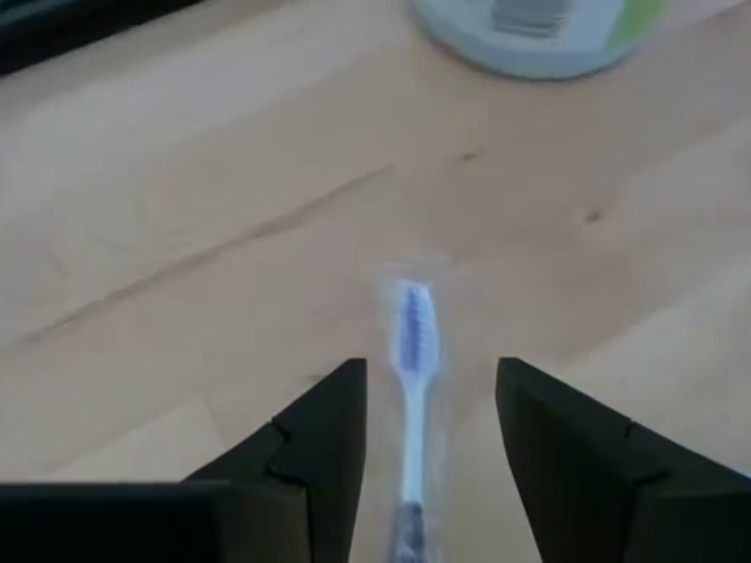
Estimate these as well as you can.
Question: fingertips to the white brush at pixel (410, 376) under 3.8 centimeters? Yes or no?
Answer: no

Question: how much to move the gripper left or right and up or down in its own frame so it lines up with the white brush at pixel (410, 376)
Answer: left 0.1 centimeters / down 2.5 centimeters

